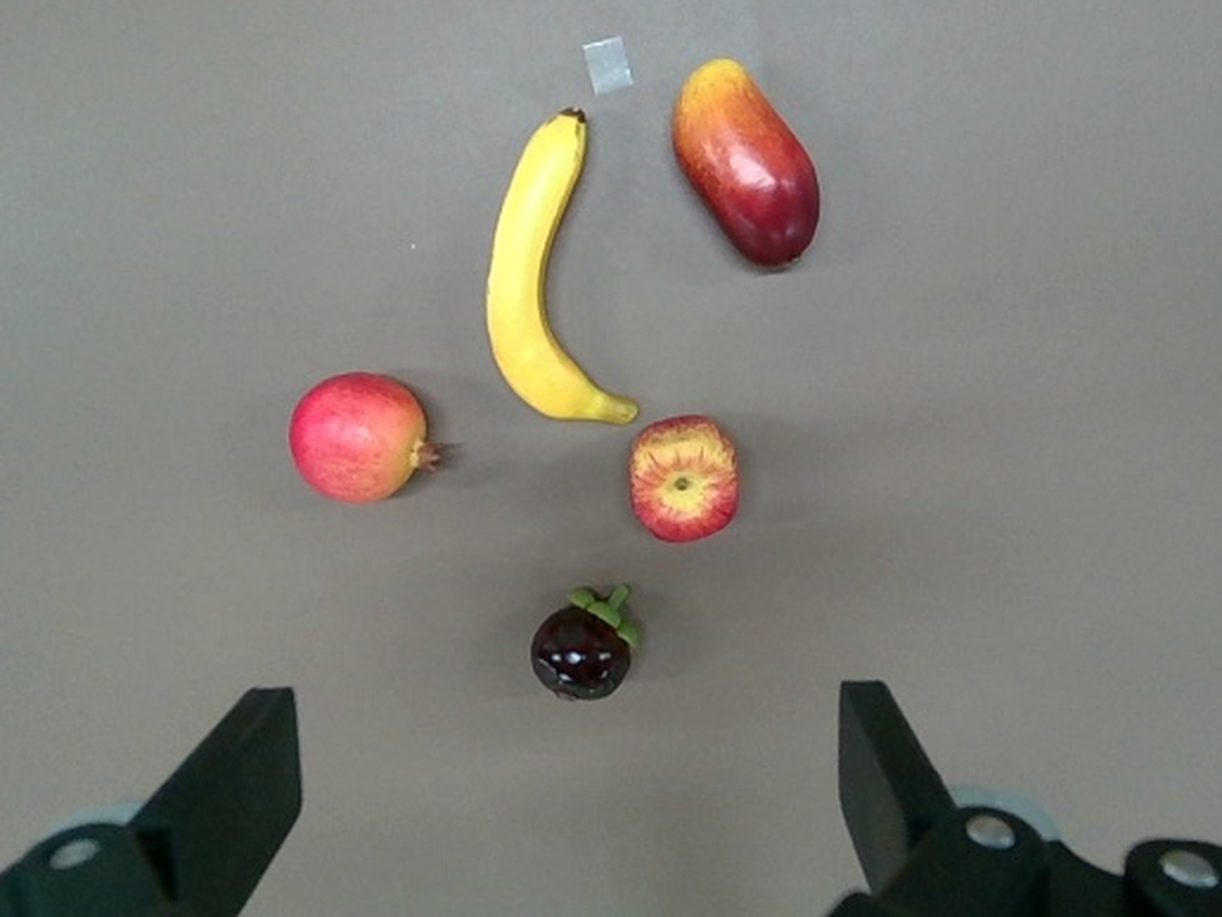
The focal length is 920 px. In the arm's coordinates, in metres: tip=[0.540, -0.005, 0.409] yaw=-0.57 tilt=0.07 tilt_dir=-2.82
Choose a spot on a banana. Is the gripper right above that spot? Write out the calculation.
Banana: pixel (534, 361)
Going straight down, the gripper lands at: (645, 362)
Error right in the picture ≈ -0.066 m
Error up in the picture ≈ 0.006 m
Picture right, in the arm's axes = (cos(yaw), sin(yaw)) = (cos(-0.57), sin(-0.57)) = (0.842, -0.540)
Picture up, in the arm's axes = (-sin(yaw), cos(yaw)) = (0.540, 0.842)
Move = error right * picture right + error up * picture up = -0.066 * (0.842, -0.540) + 0.006 * (0.540, 0.842) = (-0.052, 0.041) m
New position = tip + move = (0.540, -0.005) + (-0.052, 0.041) = (0.488, 0.036) m
Distance to move = sqrt((-0.052)^2 + 0.041^2) = 0.066 m
Lined up (within 0.02 m)? 0.066 >= 0.02, so no
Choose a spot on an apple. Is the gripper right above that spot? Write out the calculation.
Apple: pixel (685, 484)
Going straight down, the gripper lands at: (645, 362)
Error right in the picture ≈ 0.024 m
Error up in the picture ≈ -0.063 m
Picture right, in the arm's axes = (cos(yaw), sin(yaw)) = (cos(-0.57), sin(-0.57)) = (0.842, -0.540)
Picture up, in the arm's axes = (-sin(yaw), cos(yaw)) = (0.540, 0.842)
Move = error right * picture right + error up * picture up = 0.024 * (0.842, -0.540) + (-0.063) * (0.540, 0.842) = (-0.014, -0.066) m
New position = tip + move = (0.540, -0.005) + (-0.014, -0.066) = (0.526, -0.071) m
Distance to move = sqrt((-0.014)^2 + (-0.066)^2) = 0.067 m
Lined up (within 0.02 m)? 0.067 >= 0.02, so no
